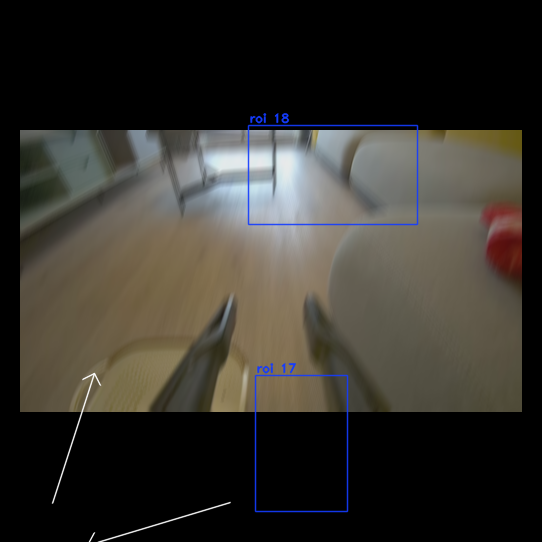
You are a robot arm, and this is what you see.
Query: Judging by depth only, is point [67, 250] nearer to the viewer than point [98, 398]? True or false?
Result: False
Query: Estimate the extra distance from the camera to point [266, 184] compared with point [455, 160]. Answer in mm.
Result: 975 mm
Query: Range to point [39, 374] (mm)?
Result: 545 mm
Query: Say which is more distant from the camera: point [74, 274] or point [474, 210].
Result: Point [74, 274]
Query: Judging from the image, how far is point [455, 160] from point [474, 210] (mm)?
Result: 501 mm
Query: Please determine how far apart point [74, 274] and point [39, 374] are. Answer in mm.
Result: 502 mm
